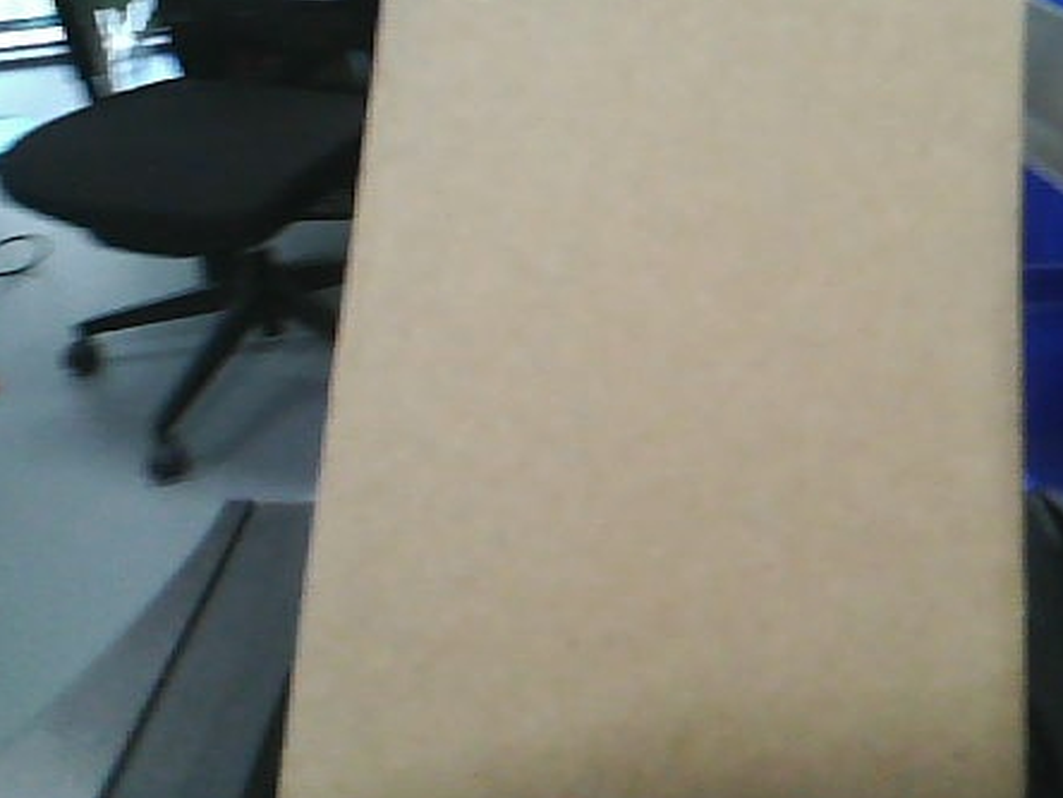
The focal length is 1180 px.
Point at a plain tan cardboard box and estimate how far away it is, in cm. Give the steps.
Position in the image: (673, 317)
Edge pixels: (347, 287), (1018, 292)
Span in the image = √((1018 − 347)² + (292 − 287)²) = 671 px
Physical span ≈ 4.5 cm
Depth = focal length × physical span / span in the image = 1180 × 4.5 / 671 = 7.9 cm
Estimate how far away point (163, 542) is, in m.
1.810
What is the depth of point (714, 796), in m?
0.071
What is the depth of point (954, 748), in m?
0.071
